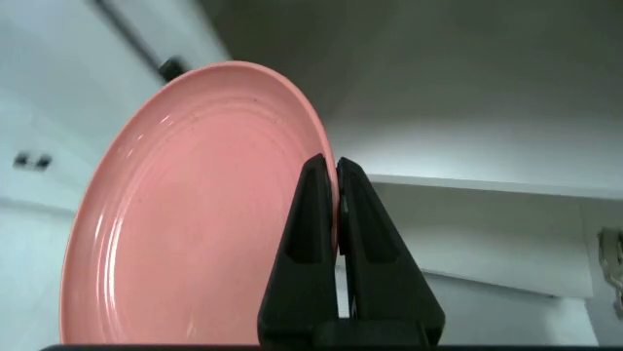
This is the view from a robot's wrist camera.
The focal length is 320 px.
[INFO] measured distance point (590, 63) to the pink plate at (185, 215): 40 cm
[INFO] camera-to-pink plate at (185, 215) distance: 17 cm
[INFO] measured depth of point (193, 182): 17 cm
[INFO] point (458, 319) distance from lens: 59 cm
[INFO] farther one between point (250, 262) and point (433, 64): point (433, 64)
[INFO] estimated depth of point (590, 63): 31 cm
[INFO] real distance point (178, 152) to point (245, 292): 9 cm
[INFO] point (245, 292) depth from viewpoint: 14 cm
